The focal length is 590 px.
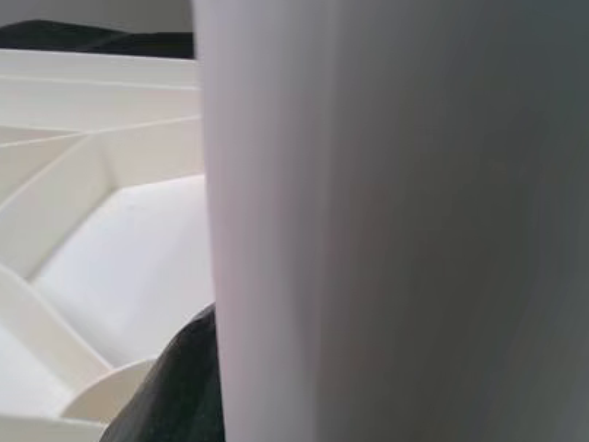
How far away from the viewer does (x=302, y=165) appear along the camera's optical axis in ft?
0.179

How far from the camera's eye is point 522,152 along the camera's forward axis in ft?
0.158

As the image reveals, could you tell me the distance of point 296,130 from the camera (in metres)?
0.054

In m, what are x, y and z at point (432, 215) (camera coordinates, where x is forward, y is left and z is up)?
(0.051, -0.012, 0.000)

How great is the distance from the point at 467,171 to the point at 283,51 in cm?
1.9

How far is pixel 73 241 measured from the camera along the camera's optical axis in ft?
0.795

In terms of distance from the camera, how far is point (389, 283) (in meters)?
0.054

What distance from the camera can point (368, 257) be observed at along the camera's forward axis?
54 mm

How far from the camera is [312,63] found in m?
0.051

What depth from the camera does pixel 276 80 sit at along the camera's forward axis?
2.12 inches

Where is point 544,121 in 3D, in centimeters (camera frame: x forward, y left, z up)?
(4.7, -2.0, 0.8)

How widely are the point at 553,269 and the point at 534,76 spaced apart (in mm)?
17

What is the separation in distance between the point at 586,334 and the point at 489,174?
1.9cm

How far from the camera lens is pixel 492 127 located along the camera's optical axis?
48mm

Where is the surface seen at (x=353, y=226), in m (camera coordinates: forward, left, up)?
(0.054, -0.005, -0.001)
